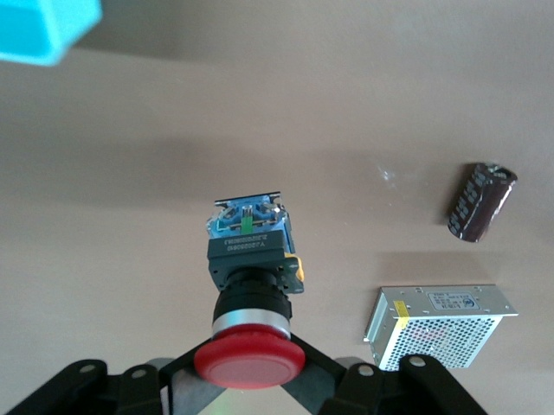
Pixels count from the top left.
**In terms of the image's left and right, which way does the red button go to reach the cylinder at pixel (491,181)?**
right

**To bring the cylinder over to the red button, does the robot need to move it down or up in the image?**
down

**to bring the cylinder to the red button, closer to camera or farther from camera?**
closer

